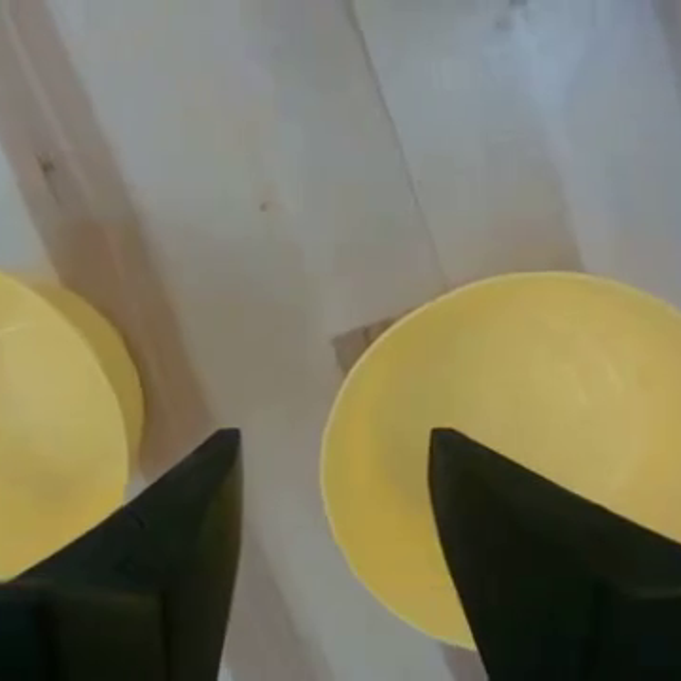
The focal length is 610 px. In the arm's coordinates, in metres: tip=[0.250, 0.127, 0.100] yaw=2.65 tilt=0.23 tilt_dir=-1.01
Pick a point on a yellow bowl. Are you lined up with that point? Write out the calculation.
Yellow bowl: pixel (553, 362)
Spot straight below the gripper: (367, 321)
Error right in the picture: about 0.062 m
Error up in the picture: about -0.011 m
Picture right, in the arm's axes = (cos(yaw), sin(yaw)) = (cos(2.65), sin(2.65)) = (-0.882, 0.472)
Picture up, in the arm's axes = (-sin(yaw), cos(yaw)) = (-0.472, -0.882)
Move = error right * picture right + error up * picture up = 0.062 * (-0.882, 0.472) + (-0.011) * (-0.472, -0.882) = (-0.049, 0.039) m
Target = tip + move = (0.250, 0.127) + (-0.049, 0.039) = (0.201, 0.166) m
Distance to move = sqrt((-0.049)^2 + 0.039^2) = 0.063 m
Lined up (within 0.02 m)? 0.063 >= 0.02, so no
